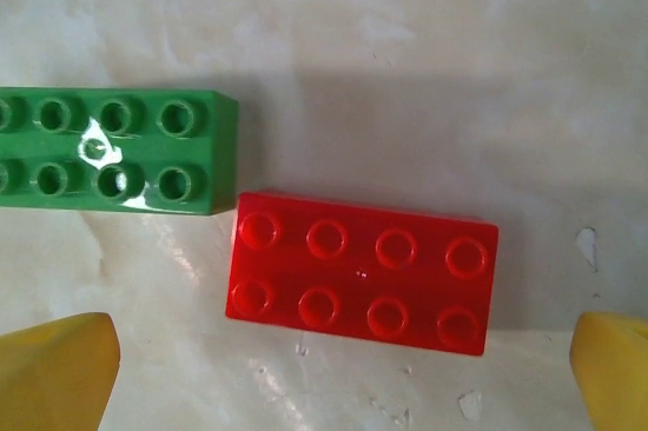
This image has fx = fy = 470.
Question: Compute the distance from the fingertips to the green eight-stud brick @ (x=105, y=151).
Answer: 7.6 cm

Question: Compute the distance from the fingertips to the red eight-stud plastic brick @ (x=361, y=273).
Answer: 1.9 cm

